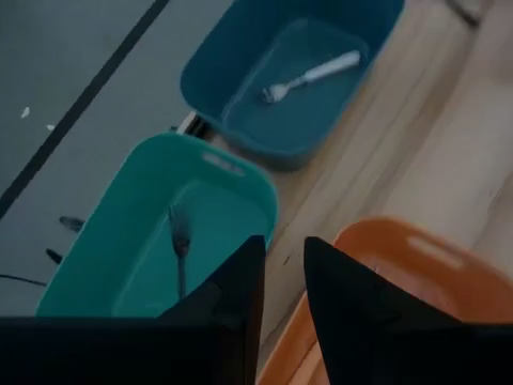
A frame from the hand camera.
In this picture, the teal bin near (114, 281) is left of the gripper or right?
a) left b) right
a) left
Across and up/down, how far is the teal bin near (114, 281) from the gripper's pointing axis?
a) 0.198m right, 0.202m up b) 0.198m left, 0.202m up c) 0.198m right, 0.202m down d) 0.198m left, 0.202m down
d) 0.198m left, 0.202m down
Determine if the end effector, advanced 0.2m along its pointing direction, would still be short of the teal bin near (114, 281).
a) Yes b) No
a) Yes
